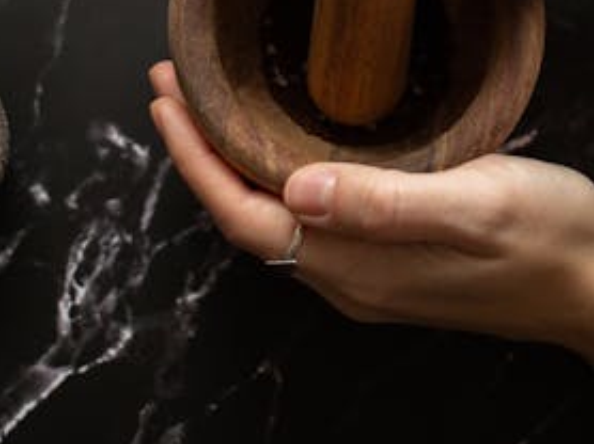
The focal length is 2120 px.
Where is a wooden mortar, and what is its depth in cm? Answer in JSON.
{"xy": [274, 26], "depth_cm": 73.9}
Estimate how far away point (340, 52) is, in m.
0.687
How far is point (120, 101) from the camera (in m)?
0.769
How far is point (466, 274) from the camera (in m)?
0.678
